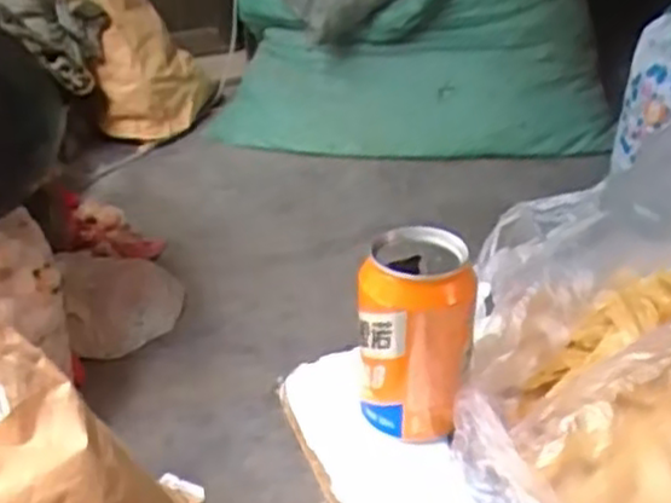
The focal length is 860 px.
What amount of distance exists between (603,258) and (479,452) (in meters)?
0.17

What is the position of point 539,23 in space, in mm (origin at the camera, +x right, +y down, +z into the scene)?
(583, -650, 2453)

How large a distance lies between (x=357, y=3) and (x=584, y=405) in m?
2.19

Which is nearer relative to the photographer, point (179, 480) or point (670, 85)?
point (179, 480)

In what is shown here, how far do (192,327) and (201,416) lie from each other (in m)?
0.24

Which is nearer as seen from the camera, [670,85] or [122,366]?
[122,366]

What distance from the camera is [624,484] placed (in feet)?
1.46

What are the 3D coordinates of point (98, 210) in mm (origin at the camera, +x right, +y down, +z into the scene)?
(-615, -105, 2238)

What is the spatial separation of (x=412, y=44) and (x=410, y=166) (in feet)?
1.15

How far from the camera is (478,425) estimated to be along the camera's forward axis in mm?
456

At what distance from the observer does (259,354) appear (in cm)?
148.9

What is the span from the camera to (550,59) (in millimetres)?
2396

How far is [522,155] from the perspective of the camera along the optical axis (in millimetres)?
2464

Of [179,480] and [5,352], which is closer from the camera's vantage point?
[5,352]

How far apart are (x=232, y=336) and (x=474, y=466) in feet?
3.70

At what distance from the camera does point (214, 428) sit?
53.06 inches

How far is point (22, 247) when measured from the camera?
1.28 m

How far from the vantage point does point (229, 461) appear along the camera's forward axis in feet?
4.10

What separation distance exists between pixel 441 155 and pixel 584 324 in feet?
6.51

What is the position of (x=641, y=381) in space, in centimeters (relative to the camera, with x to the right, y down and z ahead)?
(14.9, 6.3, 41.8)

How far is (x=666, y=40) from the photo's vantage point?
183.6cm

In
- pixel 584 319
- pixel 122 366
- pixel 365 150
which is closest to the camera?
pixel 584 319

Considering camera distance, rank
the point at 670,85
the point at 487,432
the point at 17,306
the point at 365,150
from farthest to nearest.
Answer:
the point at 365,150
the point at 670,85
the point at 17,306
the point at 487,432
